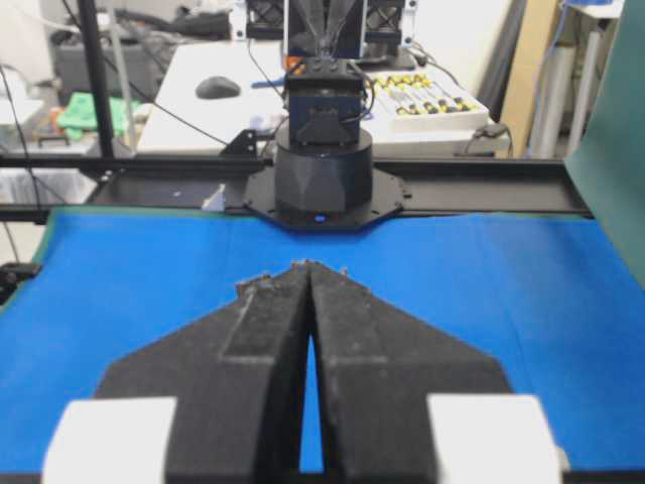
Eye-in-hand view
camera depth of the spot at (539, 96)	278.7 cm
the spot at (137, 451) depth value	7.8 cm
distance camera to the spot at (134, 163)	93.7 cm
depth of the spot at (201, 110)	128.2 cm
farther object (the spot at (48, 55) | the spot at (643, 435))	the spot at (48, 55)
